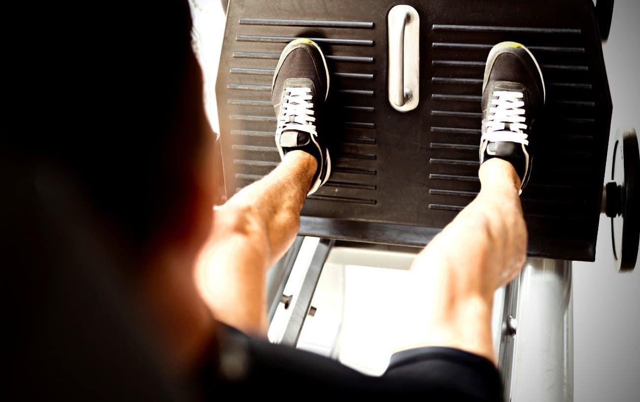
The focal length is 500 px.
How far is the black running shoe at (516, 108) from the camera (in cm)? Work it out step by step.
Edge pixels: (533, 55), (521, 193)
Physical size across the line of sight ≈ 30.3 cm
Size in pixels = √((533 - 521)² + (193 - 55)²) = 139 px
Depth = focal length · physical size / size in pixels = 500 · 30.3 / 139 = 109.0 cm
